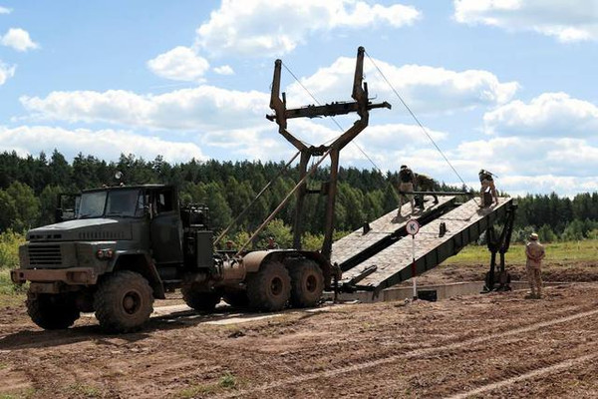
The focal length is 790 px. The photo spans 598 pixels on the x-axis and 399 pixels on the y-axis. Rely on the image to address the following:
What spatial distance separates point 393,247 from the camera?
18.9 meters

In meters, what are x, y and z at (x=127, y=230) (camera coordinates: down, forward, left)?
(0.54, 13.48, 2.94)

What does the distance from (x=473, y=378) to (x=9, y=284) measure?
60.3 feet

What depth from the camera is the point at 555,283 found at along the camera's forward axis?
23.3 meters

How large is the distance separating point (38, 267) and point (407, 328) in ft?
20.2

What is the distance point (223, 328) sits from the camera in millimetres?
13328

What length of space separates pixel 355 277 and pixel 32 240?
720cm

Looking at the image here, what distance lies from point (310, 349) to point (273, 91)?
888cm

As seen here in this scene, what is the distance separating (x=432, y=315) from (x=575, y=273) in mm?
14072

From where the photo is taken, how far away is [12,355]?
1104cm

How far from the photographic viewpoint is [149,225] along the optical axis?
13.9 meters

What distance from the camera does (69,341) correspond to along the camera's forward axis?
477 inches

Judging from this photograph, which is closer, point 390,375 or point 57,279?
point 390,375

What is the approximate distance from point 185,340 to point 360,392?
4442 millimetres

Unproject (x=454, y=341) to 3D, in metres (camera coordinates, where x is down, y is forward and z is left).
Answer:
(2.05, 11.38, -2.25)

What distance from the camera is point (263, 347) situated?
11.3 metres

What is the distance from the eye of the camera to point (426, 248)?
706 inches

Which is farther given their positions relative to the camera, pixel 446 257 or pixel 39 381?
pixel 446 257

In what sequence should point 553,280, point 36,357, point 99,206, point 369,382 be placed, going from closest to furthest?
point 369,382 → point 36,357 → point 99,206 → point 553,280

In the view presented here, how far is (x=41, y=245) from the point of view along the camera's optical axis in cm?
1302

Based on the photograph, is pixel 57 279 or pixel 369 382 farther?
pixel 57 279

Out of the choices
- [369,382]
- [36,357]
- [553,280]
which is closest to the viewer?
[369,382]

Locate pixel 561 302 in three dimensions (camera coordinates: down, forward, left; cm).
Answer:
(209, 1595, -532)
